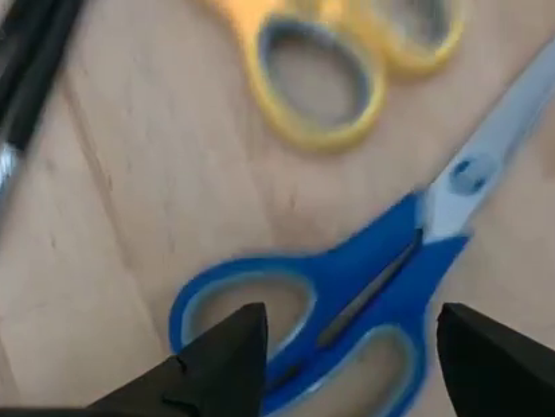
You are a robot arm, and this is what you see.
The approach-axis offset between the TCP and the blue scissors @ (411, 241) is 3.6 centimeters.
